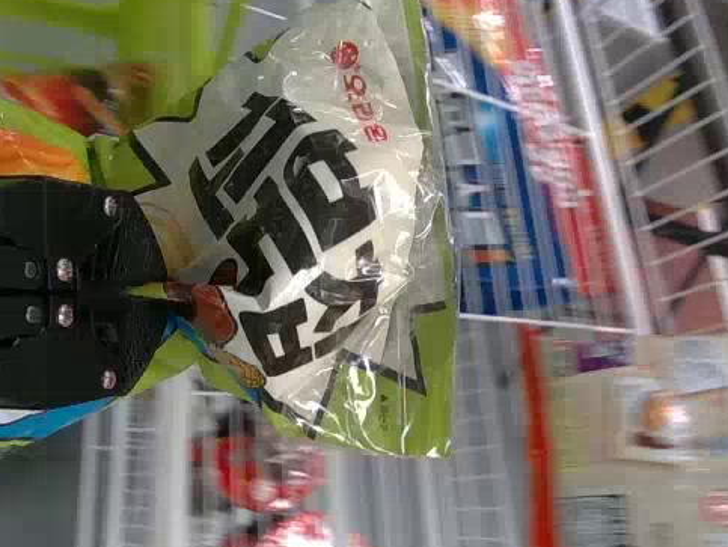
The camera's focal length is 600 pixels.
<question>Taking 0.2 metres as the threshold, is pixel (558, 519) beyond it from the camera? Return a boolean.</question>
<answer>true</answer>
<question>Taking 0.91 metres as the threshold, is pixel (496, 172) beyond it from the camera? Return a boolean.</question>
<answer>false</answer>
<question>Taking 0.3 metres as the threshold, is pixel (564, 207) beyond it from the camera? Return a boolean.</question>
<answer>true</answer>
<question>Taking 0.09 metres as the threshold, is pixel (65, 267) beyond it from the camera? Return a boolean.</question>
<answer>true</answer>
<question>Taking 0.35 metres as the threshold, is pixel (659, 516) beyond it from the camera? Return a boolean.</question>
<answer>false</answer>
